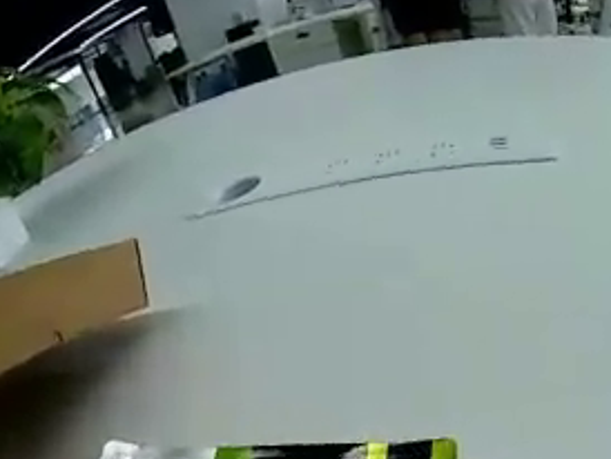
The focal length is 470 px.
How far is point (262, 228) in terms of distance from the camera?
0.33 meters

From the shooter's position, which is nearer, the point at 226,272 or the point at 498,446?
the point at 498,446

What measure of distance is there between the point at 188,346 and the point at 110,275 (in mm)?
59

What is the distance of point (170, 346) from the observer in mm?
250

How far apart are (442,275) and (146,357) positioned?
0.17m

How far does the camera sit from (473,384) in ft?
0.52

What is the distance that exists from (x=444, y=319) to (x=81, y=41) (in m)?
6.85

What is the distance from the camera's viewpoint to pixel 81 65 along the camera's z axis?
5682 millimetres

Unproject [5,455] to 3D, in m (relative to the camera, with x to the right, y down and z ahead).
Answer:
(-0.196, 0.117, 0.230)

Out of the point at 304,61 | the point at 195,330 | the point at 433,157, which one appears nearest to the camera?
the point at 195,330

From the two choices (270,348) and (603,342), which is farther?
(270,348)

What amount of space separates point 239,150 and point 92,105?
6.17m

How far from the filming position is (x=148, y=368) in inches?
9.46

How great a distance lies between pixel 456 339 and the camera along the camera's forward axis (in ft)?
0.59

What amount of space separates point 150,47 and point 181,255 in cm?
614.7

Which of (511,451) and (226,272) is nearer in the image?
(511,451)

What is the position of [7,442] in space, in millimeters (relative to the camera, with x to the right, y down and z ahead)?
(-200, 113, 241)

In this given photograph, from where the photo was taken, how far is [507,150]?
32.7 cm

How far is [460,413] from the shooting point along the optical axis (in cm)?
15.0

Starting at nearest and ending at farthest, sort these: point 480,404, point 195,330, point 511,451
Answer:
point 511,451 < point 480,404 < point 195,330

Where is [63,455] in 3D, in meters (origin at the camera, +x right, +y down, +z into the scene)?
(-0.135, 0.105, 0.208)

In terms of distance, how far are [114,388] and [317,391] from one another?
0.13 meters

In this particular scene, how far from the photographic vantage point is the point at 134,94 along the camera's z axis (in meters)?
5.76
